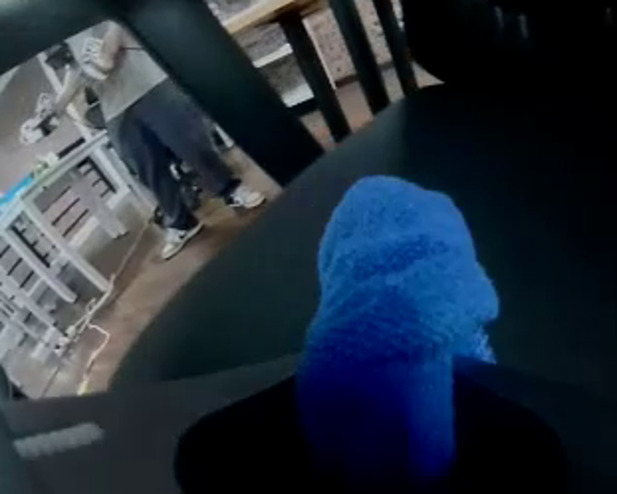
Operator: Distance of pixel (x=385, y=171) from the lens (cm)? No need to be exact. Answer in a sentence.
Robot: The distance between the lens and pixel (x=385, y=171) is 19 centimetres.
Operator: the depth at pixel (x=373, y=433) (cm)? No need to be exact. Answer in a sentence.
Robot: In camera coordinates, pixel (x=373, y=433) has a depth of 7 centimetres.
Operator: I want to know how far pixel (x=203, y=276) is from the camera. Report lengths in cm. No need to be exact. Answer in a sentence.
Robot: Measured from the camera, pixel (x=203, y=276) is 20 centimetres away.
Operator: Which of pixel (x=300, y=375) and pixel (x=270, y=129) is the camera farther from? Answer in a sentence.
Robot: Depth comparison of pixel (x=300, y=375) and pixel (x=270, y=129): the farther is pixel (x=270, y=129).
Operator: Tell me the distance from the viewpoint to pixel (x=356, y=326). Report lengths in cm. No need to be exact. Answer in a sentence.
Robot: From where the picture was taken, pixel (x=356, y=326) is about 7 centimetres away.
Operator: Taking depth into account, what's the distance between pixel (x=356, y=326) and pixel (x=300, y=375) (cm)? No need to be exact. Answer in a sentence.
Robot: The straight-line distance between pixel (x=356, y=326) and pixel (x=300, y=375) is 2 centimetres.
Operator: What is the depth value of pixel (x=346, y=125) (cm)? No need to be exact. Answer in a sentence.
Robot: The image puts pixel (x=346, y=125) at a depth of 97 centimetres.
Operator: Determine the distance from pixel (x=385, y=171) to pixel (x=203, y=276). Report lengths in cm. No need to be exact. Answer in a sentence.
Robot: Pixel (x=385, y=171) and pixel (x=203, y=276) sit about 14 centimetres from each other.
